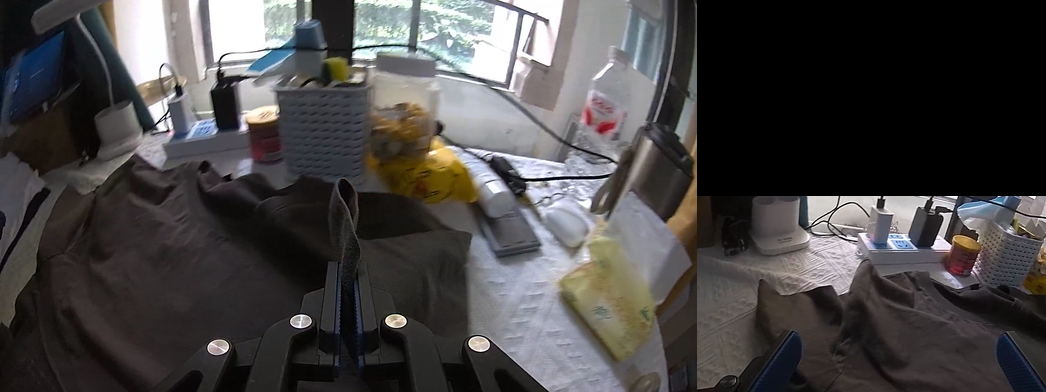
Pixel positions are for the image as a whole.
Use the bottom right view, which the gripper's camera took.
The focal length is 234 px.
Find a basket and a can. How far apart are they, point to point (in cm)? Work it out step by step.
Basket: pixel (1007, 258), depth ≈ 36.8 cm
Can: pixel (963, 258), depth ≈ 39.7 cm
Difference in the image plane ≈ 7.2 cm
Depth difference = 39.7 − 36.8 = 2.9 cm
Distance = √(difference in the image plane² + depth difference²) = √(7.2² + 2.9²) = 7.8 cm
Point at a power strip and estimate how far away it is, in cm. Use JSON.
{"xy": [901, 250], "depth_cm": 39.5}
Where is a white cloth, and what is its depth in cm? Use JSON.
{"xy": [713, 319], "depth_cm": 19.6}
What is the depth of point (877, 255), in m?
0.38
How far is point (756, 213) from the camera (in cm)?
32.0
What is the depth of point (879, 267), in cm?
38.1
